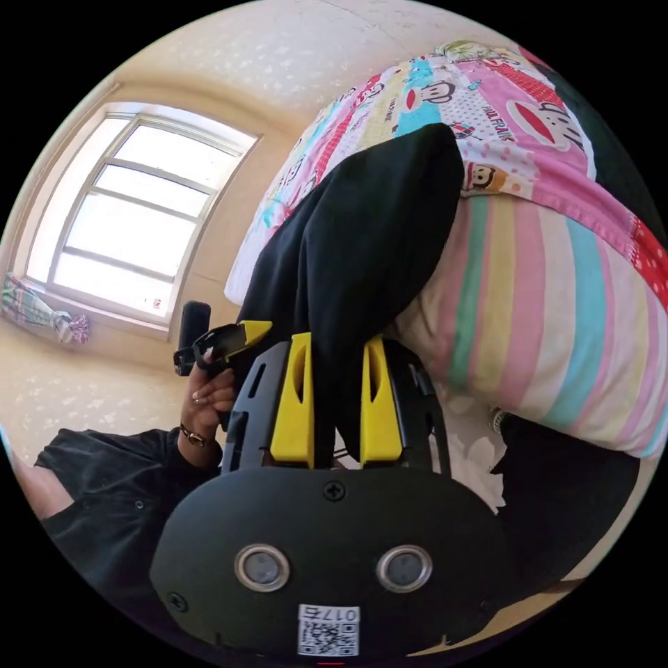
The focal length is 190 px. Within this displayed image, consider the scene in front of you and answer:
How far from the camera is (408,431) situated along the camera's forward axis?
0.065 metres

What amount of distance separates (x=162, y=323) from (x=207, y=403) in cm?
135.8

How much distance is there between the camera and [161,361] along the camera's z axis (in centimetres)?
106.3

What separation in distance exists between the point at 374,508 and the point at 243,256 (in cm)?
94.7

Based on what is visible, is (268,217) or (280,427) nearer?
(280,427)

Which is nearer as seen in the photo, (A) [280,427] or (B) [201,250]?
(A) [280,427]

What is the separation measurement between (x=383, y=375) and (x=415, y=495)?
0.172 ft

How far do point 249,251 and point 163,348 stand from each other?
3.312 ft

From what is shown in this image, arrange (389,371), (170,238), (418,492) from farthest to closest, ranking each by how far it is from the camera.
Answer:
(170,238)
(389,371)
(418,492)

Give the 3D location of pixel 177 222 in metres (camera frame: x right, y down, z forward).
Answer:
(-1.150, -0.878, 0.993)

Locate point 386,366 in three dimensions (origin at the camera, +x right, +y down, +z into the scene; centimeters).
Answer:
(2.6, 1.2, 9.1)

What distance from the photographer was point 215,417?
0.724 feet

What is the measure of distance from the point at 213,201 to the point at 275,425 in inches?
63.27

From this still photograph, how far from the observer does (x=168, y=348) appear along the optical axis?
107.8 centimetres

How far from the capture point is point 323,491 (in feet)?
0.144

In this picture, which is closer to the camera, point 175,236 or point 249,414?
point 249,414

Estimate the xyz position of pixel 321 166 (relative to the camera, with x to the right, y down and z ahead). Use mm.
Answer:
(-30, -471, 399)

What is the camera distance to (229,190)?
3.282ft

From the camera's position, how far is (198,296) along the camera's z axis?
1.125 metres

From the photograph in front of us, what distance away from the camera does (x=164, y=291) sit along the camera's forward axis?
3.518ft

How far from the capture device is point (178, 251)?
1.072 m

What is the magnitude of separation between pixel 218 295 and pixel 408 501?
1.451 metres

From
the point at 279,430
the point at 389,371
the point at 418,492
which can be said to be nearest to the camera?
the point at 418,492
